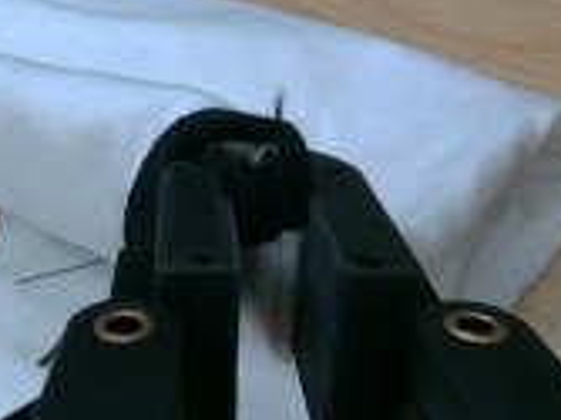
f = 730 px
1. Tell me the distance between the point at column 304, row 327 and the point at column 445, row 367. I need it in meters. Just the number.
0.03
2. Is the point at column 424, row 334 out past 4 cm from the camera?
Yes.
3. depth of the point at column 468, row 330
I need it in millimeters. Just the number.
76
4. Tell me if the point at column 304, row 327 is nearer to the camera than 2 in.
No.
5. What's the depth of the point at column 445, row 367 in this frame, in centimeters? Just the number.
7
